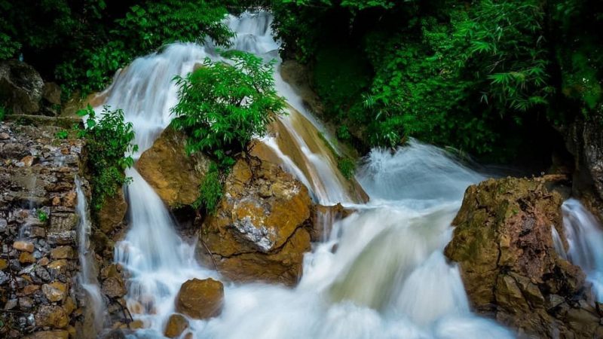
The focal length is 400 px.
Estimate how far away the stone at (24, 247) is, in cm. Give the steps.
Endpoints: (12, 244), (34, 248)
Physical size ≈ 20.0 cm
Size in the image = √((34 − 12)² + (248 − 244)²) = 22 px
Distance from the camera = focal length × physical size / size in the image = 400 × 20.0 / 22 = 363.6 cm
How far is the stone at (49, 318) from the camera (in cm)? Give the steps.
Endpoints: (34, 315), (69, 319)
Physical size ≈ 30.1 cm
Size in the image = √((69 − 34)² + (319 − 315)²) = 35 px
Distance from the camera = focal length × physical size / size in the image = 400 × 30.1 / 35 = 344.0 cm
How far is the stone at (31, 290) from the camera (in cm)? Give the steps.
Endpoints: (21, 291), (40, 287)
Physical size ≈ 17.0 cm
Size in the image = √((40 − 21)² + (291 − 287)²) = 19 px
Distance from the camera = focal length × physical size / size in the image = 400 × 17.0 / 19 = 357.9 cm
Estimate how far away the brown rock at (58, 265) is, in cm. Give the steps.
Endpoints: (47, 265), (67, 265)
Physical size ≈ 18.0 cm
Size in the image = 67 − 47 = 20 px
Distance from the camera = focal length × physical size / size in the image = 400 × 18.0 / 20 = 360.0 cm
